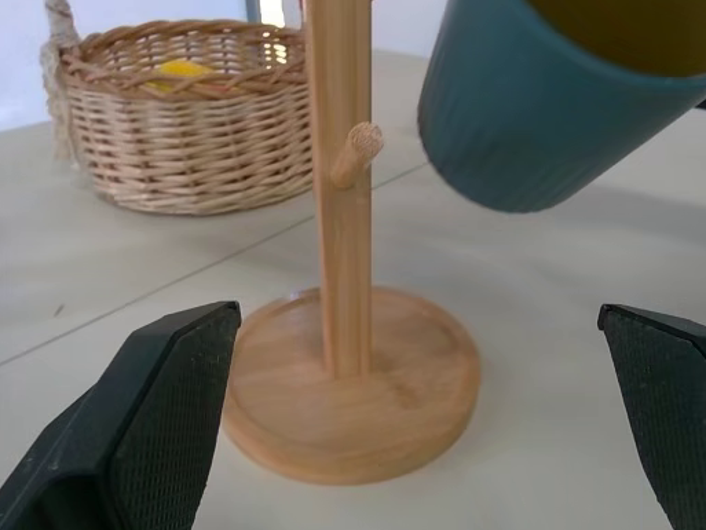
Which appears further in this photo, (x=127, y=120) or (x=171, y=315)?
(x=127, y=120)

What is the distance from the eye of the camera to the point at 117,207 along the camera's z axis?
0.416 meters

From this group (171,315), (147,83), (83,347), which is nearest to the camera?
(171,315)

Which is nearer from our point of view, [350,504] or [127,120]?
[350,504]

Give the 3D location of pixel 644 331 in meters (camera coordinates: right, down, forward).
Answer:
(0.048, 0.011, 0.086)

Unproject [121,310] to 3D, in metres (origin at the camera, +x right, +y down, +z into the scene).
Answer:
(-0.131, 0.026, 0.313)

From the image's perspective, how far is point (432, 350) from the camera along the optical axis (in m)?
0.263

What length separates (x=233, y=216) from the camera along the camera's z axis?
15.90 inches

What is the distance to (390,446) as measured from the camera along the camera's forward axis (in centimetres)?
21.7

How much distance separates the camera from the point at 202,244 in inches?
14.61

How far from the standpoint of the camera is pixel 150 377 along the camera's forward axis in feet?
0.227

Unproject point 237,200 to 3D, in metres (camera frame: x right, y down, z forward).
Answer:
(-0.084, -0.047, 0.401)

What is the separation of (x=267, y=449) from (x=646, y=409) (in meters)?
0.166

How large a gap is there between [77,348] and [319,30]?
8.43 inches

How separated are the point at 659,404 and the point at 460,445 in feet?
0.532

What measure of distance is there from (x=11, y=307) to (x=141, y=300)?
75mm

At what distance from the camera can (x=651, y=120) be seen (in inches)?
5.24

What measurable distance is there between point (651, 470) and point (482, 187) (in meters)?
0.120

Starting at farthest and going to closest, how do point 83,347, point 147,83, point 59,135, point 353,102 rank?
1. point 59,135
2. point 147,83
3. point 83,347
4. point 353,102

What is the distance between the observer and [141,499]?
2.52 inches

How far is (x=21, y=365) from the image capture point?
282 millimetres

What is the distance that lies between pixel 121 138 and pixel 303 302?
0.626ft

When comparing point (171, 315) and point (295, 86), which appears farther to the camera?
point (295, 86)
